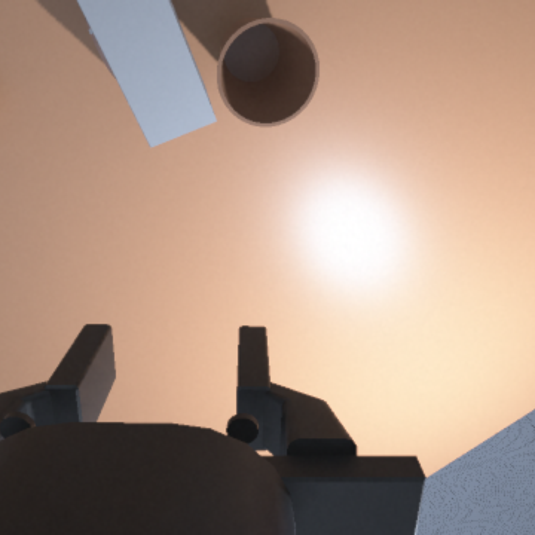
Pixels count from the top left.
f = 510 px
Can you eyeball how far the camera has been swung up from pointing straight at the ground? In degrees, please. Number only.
36
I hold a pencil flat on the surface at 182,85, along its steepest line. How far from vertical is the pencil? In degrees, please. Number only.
90
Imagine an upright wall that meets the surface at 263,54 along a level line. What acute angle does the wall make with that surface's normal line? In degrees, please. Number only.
0
